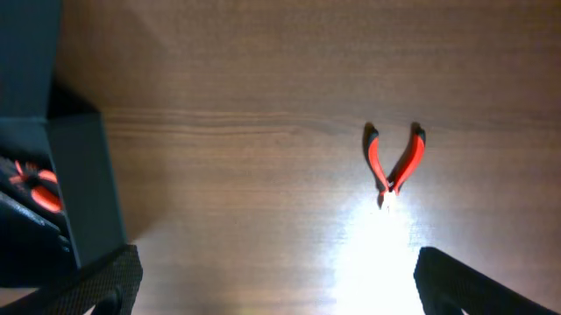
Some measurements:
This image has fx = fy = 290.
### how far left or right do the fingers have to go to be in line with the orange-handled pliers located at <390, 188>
5.4 inches to the right

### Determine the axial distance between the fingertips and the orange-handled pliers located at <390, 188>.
9.1 inches

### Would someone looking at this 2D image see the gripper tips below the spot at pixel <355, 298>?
no

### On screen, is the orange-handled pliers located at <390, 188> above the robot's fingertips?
yes

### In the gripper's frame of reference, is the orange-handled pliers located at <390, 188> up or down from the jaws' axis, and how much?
4.3 inches down

